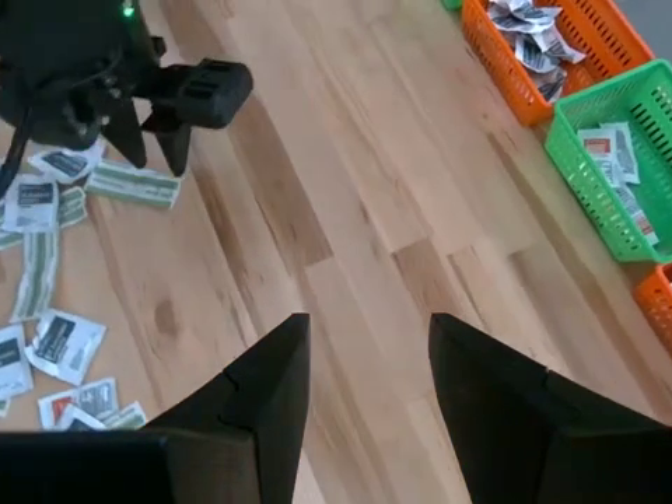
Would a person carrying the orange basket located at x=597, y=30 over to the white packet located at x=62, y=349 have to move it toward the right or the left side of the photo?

Left.

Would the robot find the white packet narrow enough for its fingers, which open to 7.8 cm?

Yes.

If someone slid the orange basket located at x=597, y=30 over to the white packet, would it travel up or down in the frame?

Down.

